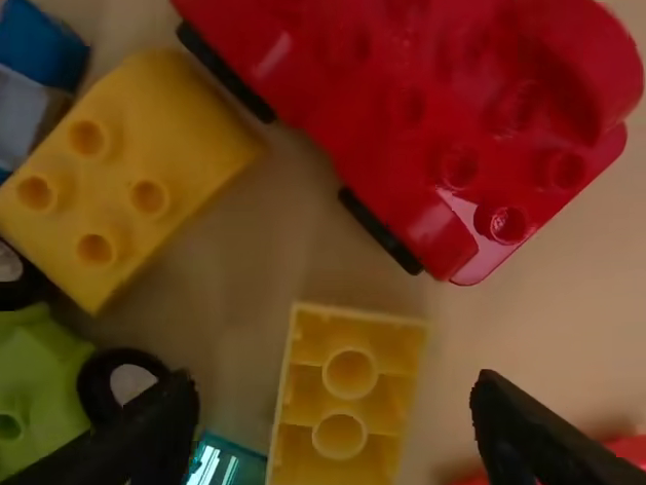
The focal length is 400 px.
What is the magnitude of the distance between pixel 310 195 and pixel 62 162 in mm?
57

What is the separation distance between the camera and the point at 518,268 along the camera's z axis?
111 millimetres

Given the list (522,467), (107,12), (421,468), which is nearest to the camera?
(522,467)

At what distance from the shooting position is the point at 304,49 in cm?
7.9

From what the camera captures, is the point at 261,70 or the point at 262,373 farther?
the point at 262,373

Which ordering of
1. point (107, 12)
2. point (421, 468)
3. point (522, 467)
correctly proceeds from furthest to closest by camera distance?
point (421, 468) > point (107, 12) > point (522, 467)

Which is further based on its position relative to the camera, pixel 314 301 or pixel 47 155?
pixel 314 301

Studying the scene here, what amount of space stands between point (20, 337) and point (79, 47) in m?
0.070

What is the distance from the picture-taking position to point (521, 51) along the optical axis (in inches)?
3.18

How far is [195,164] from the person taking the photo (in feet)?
0.287

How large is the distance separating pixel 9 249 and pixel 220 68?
6.5cm

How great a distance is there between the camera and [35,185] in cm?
8.8

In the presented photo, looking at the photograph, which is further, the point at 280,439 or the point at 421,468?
the point at 421,468

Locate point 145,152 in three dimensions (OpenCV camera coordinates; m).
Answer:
(-0.038, -0.019, 0.087)

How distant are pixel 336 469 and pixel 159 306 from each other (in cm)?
6.4

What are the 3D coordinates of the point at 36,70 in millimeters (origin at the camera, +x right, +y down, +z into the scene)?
(-64, -39, 91)

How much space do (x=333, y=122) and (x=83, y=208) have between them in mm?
58

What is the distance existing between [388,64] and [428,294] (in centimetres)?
6.2

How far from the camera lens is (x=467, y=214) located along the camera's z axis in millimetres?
87

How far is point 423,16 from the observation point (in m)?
0.078

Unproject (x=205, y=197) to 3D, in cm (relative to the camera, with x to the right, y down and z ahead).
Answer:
(-2.6, -1.0, 8.8)

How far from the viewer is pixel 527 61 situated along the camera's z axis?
81 millimetres

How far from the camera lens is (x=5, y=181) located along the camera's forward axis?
0.088 meters
